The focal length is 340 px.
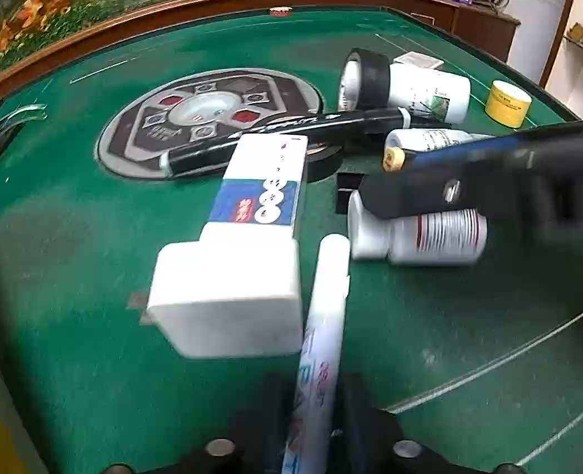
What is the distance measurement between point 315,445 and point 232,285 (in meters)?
0.057

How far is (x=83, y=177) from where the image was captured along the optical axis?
225 mm

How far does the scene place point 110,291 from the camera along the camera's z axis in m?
0.156

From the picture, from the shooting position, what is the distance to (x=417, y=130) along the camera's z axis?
0.184 metres

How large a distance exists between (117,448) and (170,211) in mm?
130

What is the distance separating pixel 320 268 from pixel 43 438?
151 mm

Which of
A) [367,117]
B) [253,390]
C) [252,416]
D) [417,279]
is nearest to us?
[252,416]

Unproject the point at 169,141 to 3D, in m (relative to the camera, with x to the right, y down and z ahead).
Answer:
(-0.092, -0.074, 0.243)

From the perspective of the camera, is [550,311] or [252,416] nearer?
[252,416]

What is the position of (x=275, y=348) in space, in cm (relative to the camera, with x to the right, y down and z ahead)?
(-0.7, 4.2, 12.6)

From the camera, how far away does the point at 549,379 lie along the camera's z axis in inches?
4.50

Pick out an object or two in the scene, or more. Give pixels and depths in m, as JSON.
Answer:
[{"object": "charger", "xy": [227, 299], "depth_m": 0.100}, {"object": "desk", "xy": [82, 254], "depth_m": 0.174}, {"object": "box", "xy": [263, 184], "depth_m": 0.147}, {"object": "pen", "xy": [316, 371], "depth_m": 0.111}, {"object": "bottle", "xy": [419, 237], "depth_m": 0.141}]

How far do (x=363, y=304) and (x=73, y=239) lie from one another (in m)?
0.174

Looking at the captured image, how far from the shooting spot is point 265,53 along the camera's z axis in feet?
1.231

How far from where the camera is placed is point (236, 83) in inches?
12.14

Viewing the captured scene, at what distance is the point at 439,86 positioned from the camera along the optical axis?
7.18 inches

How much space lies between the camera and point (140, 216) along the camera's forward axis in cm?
19.0

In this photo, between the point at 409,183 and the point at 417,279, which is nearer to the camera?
the point at 409,183
